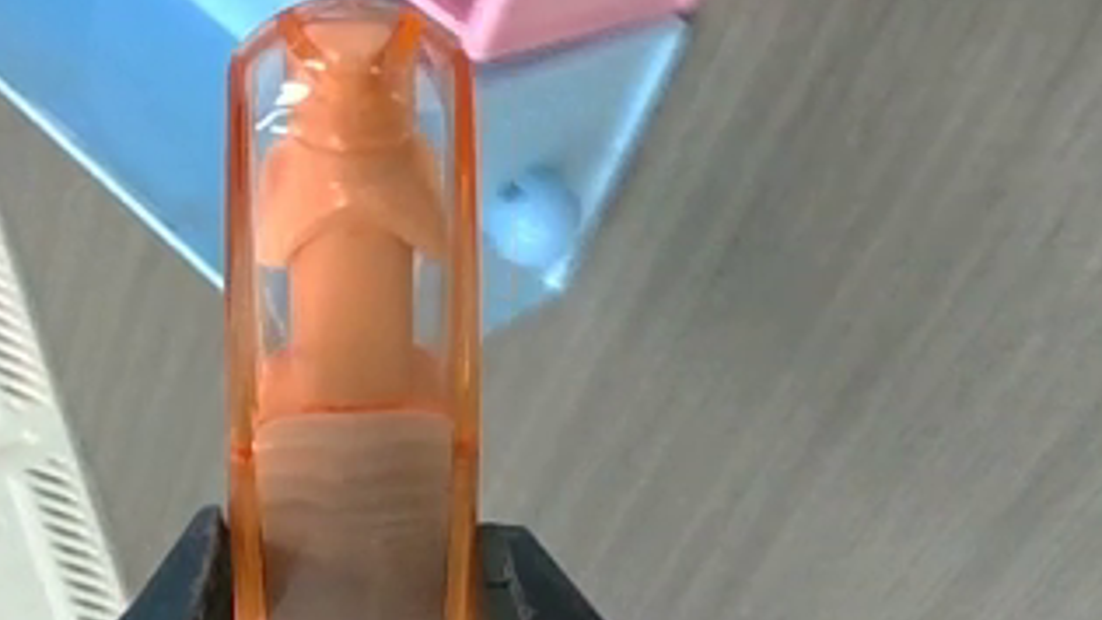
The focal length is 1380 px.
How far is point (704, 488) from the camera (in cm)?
31.1
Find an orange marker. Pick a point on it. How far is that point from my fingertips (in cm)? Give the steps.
Where the fingertips would meet: at (370, 533), depth ≈ 14.9 cm
Orange marker: at (351, 397), depth ≈ 13.1 cm
Forward = object depth - fingertip depth = 13.1 - 14.9 = -1.8 cm
Right of the fingertips ≈ -0.1 cm
Down from the fingertips ≈ -1.5 cm
Total distance = sqrt(forward^2 + right^2 + down^2) = sqrt((-1.8)^2 + (-0.1)^2 + (-1.5)^2) = 2.3 cm
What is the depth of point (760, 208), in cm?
28.3
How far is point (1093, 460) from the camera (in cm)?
25.6
